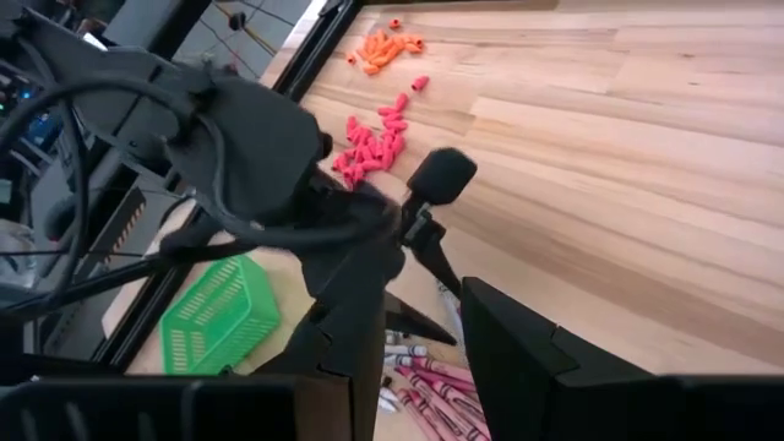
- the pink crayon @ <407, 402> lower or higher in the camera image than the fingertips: Lower
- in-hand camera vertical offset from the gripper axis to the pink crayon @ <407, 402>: Down by 8 in
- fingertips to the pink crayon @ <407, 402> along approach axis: 6 in
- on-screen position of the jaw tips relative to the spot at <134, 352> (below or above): Above
